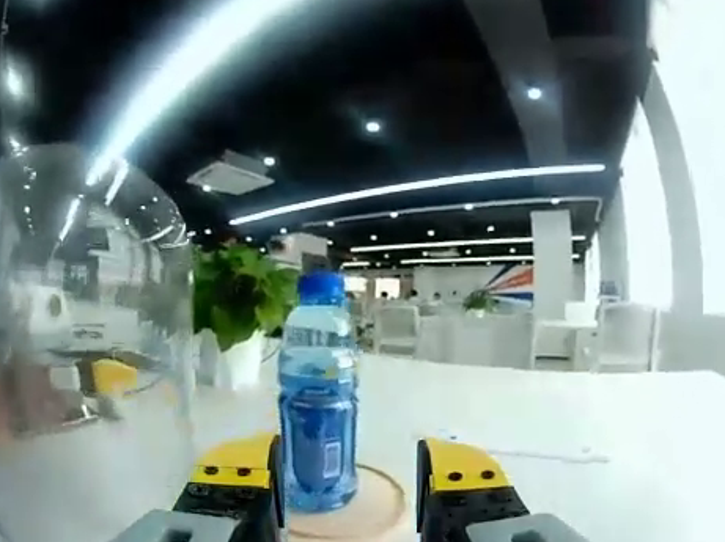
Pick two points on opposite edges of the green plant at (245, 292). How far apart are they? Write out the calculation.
True size ≈ 18.8 cm
Opposite edges: (245, 245), (245, 340)
Size in the image = 340 - 245 = 95 px
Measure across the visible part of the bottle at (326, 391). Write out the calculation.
True size ≈ 6.1 cm
Opposite edges: (280, 391), (356, 391)
Size in the image = 356 - 280 = 76 px
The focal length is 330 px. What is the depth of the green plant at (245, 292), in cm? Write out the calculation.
Distance = focal length × true size / size in the image = 330 × 18.8 / 95 = 65.3 cm
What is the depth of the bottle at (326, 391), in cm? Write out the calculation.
Distance = focal length × true size / size in the image = 330 × 6.1 / 76 = 26.5 cm
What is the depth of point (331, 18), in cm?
184.3
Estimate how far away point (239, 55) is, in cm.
218.3
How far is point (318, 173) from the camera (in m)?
4.214
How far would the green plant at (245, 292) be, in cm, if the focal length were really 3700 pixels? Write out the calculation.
Distance = focal length × true size / size in the image = 3700 × 18.8 / 95 = 732.2 cm
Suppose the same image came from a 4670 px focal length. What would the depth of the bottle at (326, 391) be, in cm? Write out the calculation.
Distance = focal length × true size / size in the image = 4670 × 6.1 / 76 = 374.8 cm
